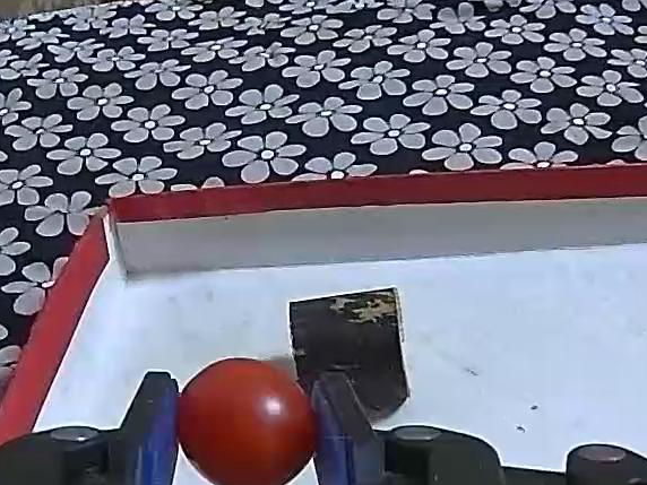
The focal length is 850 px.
Which side should I shove the red-rimmed white tray at (x=576, y=308) from, left or right, so it slides out of the frame across the closer side edge?
(A) right
(B) left

B

Which side edge of the image is the red-rimmed white tray at (x=576, y=308) not close to, right or left?
(A) left
(B) right

A

